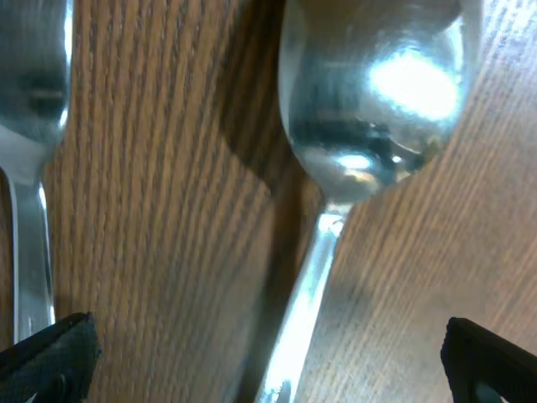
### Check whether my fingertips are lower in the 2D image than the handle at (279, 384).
no

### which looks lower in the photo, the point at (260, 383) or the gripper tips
the point at (260, 383)

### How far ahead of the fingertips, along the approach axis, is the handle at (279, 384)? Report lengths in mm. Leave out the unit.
14

